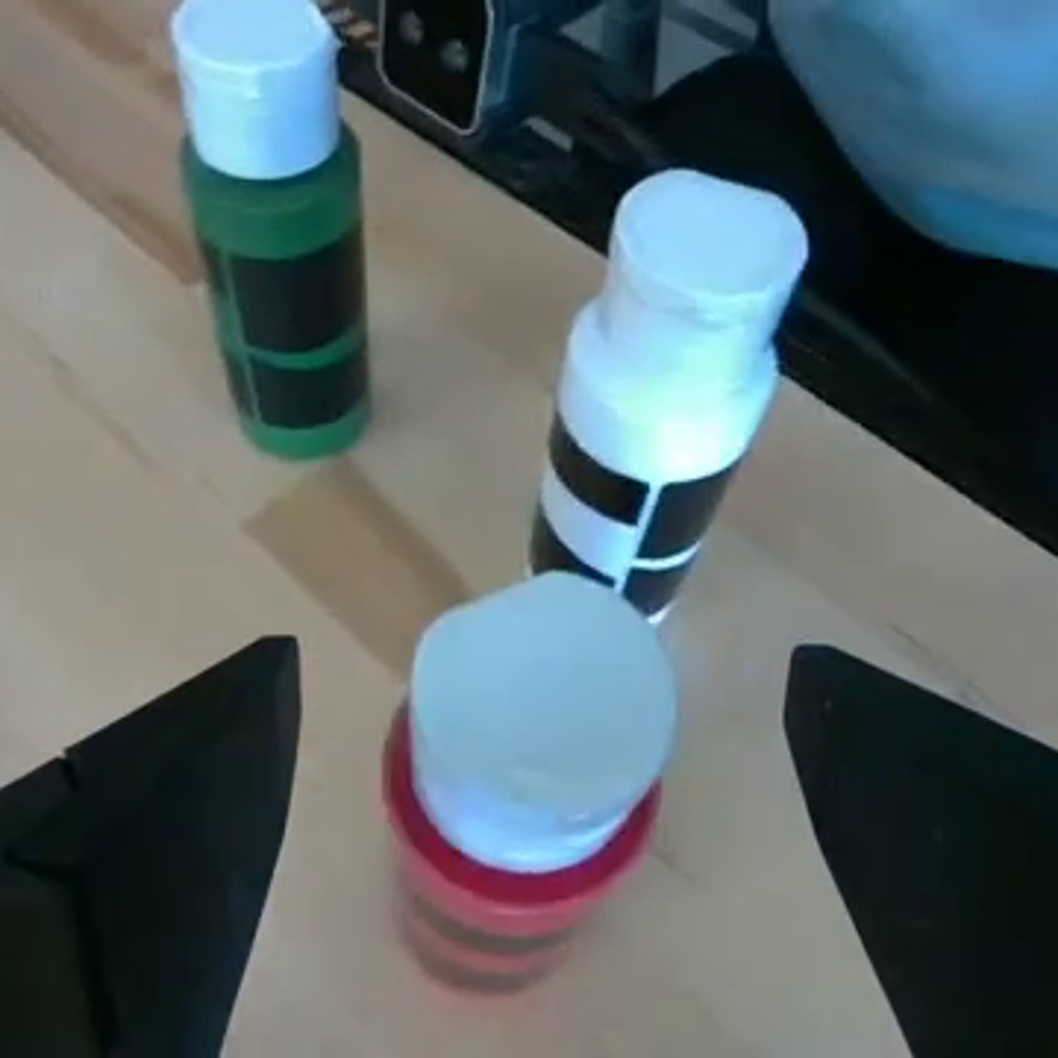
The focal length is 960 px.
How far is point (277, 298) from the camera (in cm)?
18.5
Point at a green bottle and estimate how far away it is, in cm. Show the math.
Pixel: (268, 151)
Endpoints: (196, 233), (360, 220)
Apparent size = sqrt((360 - 196)**2 + (233 - 220)**2) = 165 px
Physical size ~ 3.0 cm
Distance from the camera = focal length * physical size / apparent size = 960 * 3.0 / 165 = 17.5 cm
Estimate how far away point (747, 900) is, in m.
0.179
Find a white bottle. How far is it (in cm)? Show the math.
Pixel: (668, 383)
Endpoints: (569, 351), (761, 425)
Apparent size = sqrt((761 - 569)**2 + (425 - 351)**2) = 206 px
Physical size ~ 3.2 cm
Distance from the camera = focal length * physical size / apparent size = 960 * 3.2 / 206 = 14.9 cm
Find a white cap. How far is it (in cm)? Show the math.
Pixel: (257, 45)
Endpoints: (182, 91), (335, 86)
Apparent size = sqrt((335 - 182)**2 + (91 - 86)**2) = 153 px
Physical size ~ 2.5 cm
Distance from the camera = focal length * physical size / apparent size = 960 * 2.5 / 153 = 15.7 cm
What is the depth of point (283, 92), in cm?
15.4
